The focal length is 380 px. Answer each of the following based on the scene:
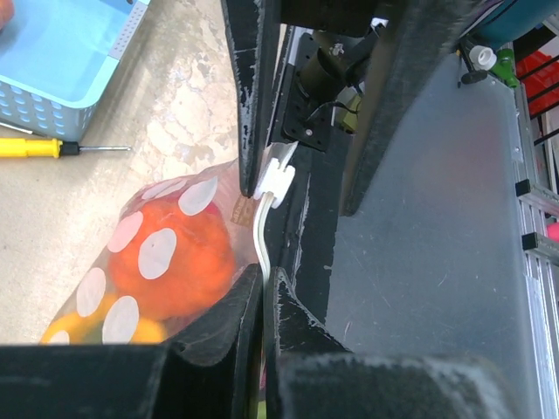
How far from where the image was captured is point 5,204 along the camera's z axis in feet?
1.110

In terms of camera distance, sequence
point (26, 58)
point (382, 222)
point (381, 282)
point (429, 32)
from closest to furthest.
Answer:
point (429, 32), point (26, 58), point (381, 282), point (382, 222)

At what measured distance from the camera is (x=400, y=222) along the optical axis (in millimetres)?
546

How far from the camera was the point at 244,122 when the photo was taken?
12.5cm

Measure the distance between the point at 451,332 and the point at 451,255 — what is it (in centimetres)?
11.7

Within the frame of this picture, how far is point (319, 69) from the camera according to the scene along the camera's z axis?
19.23 inches

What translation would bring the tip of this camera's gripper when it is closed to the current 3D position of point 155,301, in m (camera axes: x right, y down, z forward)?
(-0.061, 0.023, 0.050)

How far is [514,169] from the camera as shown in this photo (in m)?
0.739

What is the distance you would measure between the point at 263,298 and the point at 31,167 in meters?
0.345

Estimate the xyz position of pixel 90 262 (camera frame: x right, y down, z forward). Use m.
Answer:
(-0.177, 0.050, 0.354)

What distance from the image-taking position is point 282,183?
0.460 ft

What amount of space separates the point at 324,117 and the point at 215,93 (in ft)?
0.523

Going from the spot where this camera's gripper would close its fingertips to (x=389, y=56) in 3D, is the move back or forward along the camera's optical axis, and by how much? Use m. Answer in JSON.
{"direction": "back", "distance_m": 0.036}

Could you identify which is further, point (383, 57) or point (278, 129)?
point (278, 129)

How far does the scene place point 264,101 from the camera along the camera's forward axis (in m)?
0.124

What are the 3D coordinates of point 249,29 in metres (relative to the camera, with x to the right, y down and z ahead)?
(-0.009, -0.054, 0.112)

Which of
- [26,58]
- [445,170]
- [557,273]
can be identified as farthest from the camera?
[557,273]

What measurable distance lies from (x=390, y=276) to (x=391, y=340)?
8.2 cm

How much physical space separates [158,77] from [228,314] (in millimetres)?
425

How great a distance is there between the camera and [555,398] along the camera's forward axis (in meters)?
0.575

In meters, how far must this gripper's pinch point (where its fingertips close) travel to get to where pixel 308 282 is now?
0.305

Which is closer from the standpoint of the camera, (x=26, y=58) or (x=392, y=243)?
(x=26, y=58)

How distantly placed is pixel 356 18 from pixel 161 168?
12.23 inches

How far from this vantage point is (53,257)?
34.2cm

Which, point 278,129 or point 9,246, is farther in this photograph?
point 278,129

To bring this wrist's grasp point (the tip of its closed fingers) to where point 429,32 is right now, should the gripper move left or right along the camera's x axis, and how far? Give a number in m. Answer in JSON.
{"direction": "right", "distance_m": 0.047}

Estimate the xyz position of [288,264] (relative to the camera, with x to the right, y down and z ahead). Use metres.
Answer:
(0.011, 0.064, 0.441)
